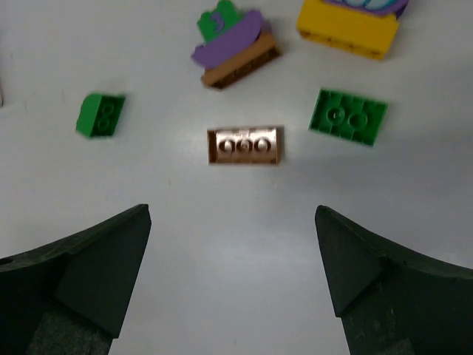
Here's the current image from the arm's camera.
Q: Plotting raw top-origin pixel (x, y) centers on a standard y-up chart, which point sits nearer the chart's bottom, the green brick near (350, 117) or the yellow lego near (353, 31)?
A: the yellow lego
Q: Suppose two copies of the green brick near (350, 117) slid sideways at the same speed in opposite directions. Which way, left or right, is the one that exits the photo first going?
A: right
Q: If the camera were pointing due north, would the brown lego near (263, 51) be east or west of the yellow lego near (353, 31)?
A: west
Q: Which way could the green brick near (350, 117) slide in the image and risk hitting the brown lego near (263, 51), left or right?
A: left
